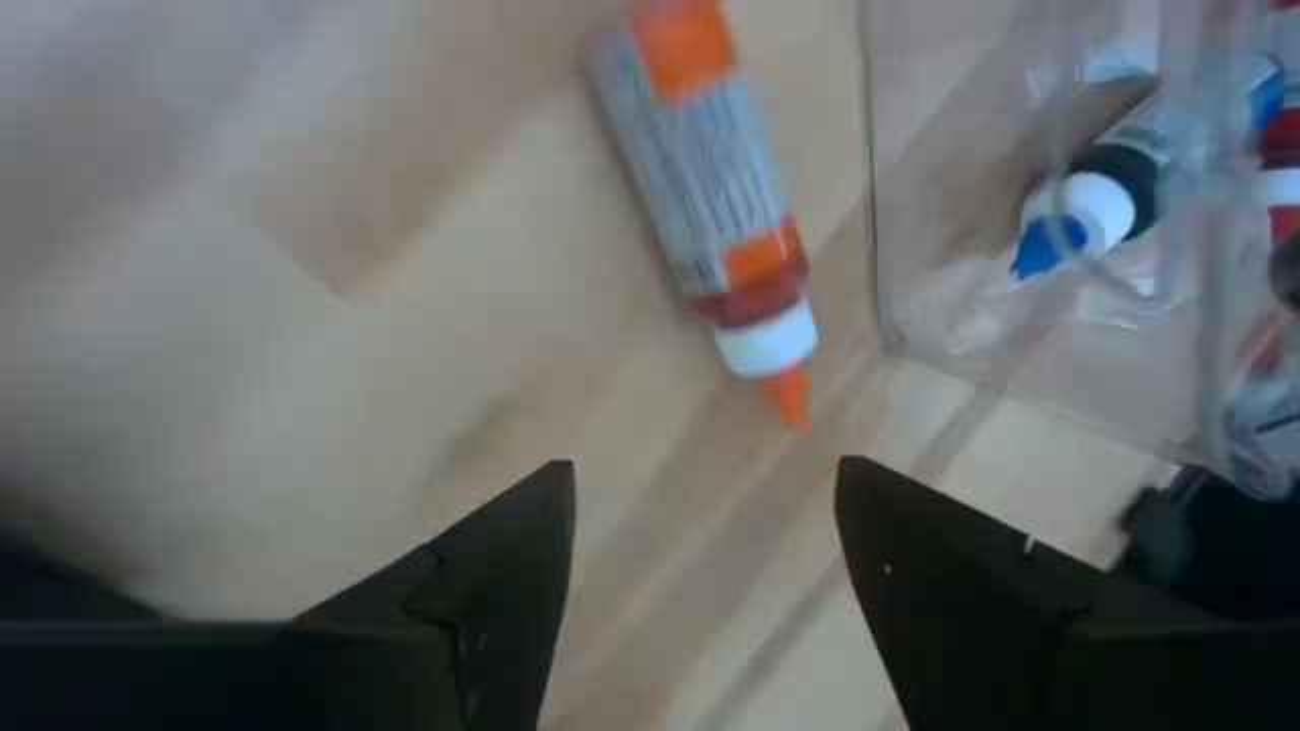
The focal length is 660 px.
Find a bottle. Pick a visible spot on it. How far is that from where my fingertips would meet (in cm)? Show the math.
Where the fingertips would meet: pixel (715, 486), depth ≈ 11.0 cm
Bottle: pixel (671, 84), depth ≈ 16.4 cm
Ahead = object depth - fingertip depth = 16.4 - 11.0 = 5.4 cm
Right of the fingertips ≈ -0.6 cm
Down from the fingertips ≈ -9.1 cm
Total distance = √(ahead² + right² + down²) = √(5.4² + (-0.6)² + (-9.1)²) = 10.6 cm
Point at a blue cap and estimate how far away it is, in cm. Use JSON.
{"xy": [1036, 254], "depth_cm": 24.6}
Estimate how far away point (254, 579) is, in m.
0.172
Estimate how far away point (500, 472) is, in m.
0.192
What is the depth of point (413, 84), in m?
0.163
